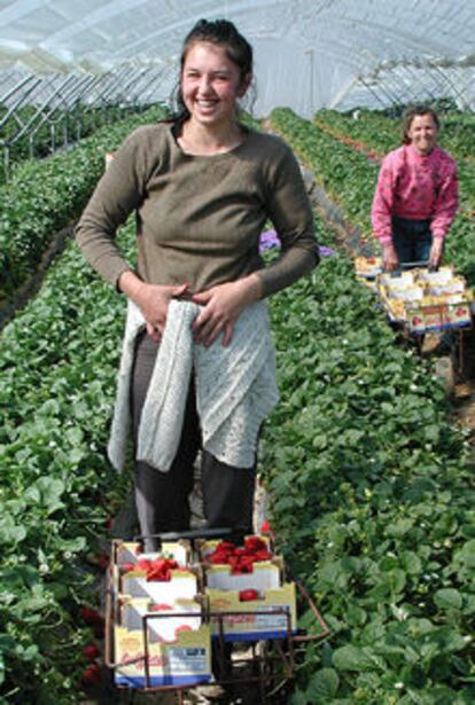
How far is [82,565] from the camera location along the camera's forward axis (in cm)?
375

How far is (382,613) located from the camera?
9.14 ft

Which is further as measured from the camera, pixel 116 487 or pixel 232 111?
pixel 116 487

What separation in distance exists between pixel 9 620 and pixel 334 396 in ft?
7.28

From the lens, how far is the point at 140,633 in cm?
244

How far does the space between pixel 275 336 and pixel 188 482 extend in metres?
2.94

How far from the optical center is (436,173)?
605 cm

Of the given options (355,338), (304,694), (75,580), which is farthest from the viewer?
(355,338)

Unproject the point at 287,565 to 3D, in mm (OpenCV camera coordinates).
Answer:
(169, 724, 3408)

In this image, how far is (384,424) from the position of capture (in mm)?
4352

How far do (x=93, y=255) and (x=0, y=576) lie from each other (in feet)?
3.07

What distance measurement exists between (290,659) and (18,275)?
23.5 ft

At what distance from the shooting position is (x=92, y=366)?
16.2ft

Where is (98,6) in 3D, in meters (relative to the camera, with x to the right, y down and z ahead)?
(-2.04, -5.07, 14.71)

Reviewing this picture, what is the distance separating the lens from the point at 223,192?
2.68m

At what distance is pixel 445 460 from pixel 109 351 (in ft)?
6.32

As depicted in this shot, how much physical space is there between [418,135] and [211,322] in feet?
12.0

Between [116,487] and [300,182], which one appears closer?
[300,182]

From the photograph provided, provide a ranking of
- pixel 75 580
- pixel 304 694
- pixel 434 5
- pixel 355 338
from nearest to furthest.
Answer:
pixel 304 694, pixel 75 580, pixel 355 338, pixel 434 5

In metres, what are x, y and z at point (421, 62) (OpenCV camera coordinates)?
(4.60, -7.25, 25.08)

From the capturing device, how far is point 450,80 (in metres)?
29.1

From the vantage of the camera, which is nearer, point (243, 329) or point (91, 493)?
point (243, 329)

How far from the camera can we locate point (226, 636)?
101 inches
